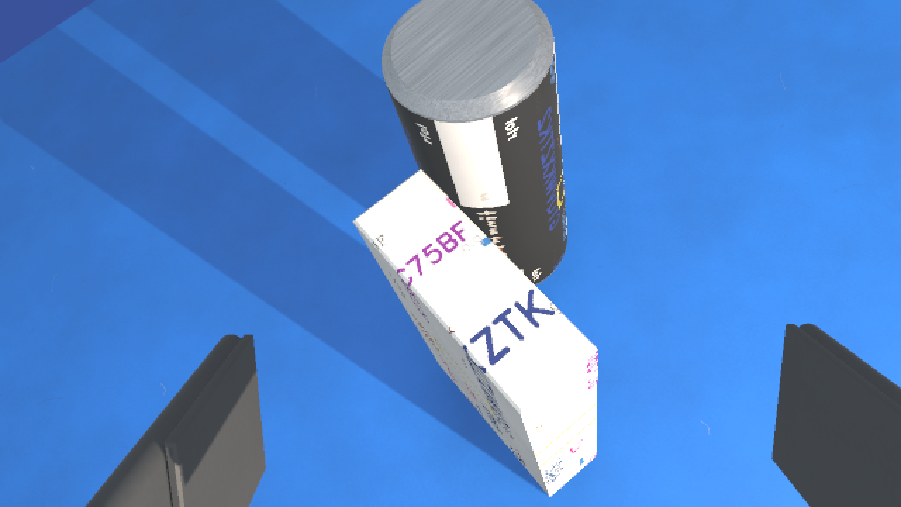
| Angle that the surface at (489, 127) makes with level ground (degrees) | 90 |
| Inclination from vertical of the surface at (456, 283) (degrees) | 90 |
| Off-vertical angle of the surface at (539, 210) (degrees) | 0 |
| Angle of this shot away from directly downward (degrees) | 28 |
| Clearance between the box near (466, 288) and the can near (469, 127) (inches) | 0.7 |
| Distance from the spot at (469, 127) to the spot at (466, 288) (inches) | 2.1 |
